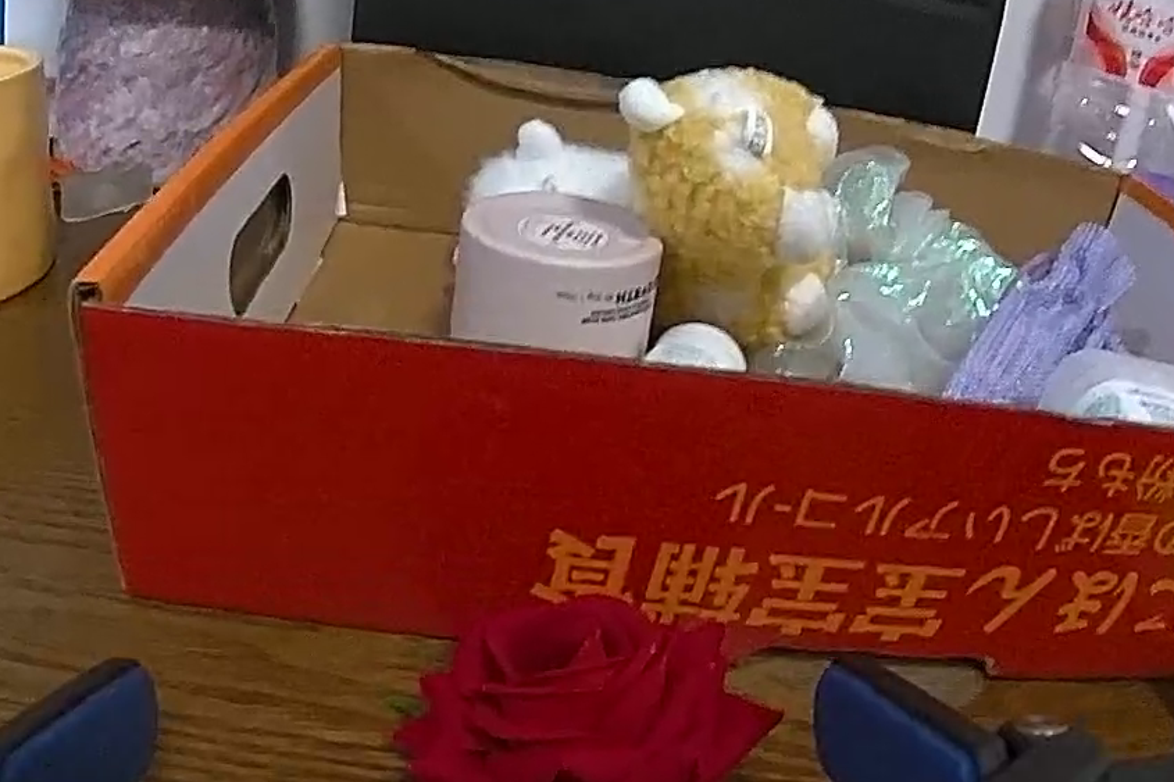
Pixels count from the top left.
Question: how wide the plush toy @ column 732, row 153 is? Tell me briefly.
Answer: About 50 mm across.

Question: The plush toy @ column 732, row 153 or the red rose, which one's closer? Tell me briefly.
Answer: Going with the red rose.

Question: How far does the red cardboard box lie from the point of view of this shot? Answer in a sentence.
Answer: Its depth is about 184 mm.

